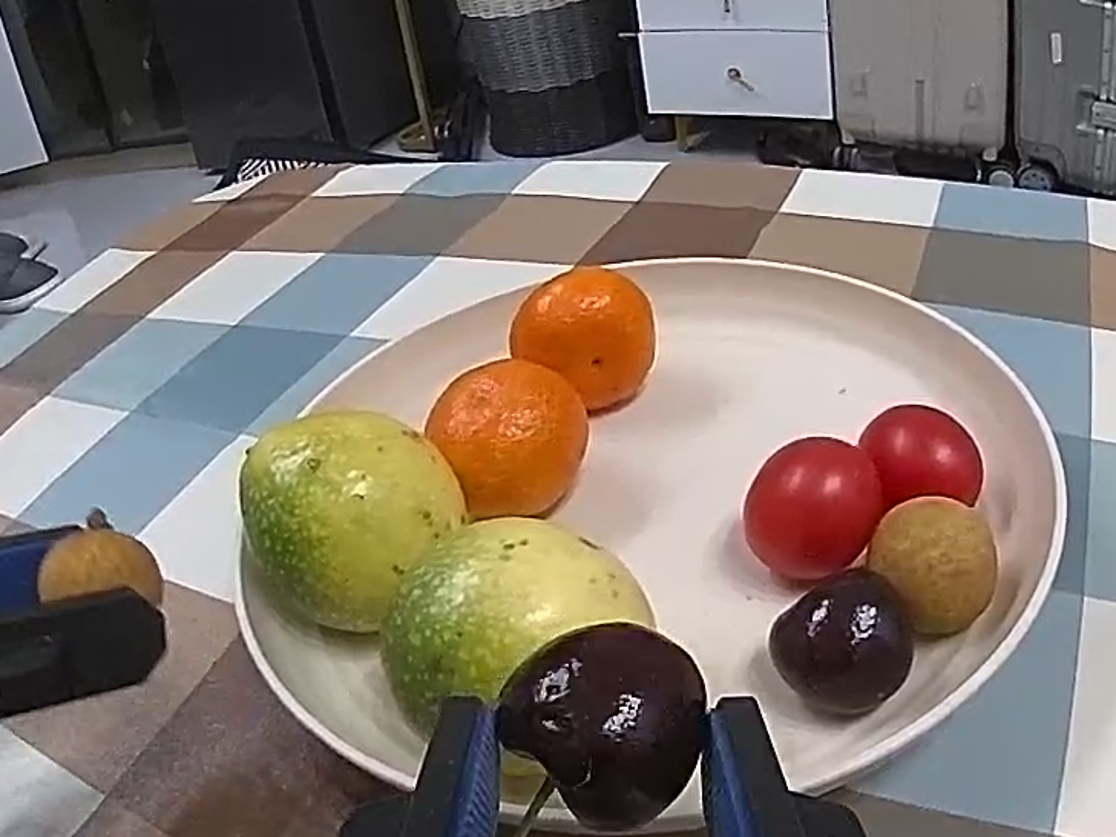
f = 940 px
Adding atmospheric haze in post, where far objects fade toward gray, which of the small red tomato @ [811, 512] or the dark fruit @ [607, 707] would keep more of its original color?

The dark fruit

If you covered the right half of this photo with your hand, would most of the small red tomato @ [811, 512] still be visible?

No

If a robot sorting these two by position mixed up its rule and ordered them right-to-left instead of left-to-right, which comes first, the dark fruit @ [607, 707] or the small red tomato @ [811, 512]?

The small red tomato

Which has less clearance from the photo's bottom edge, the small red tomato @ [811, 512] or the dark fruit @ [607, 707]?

The dark fruit

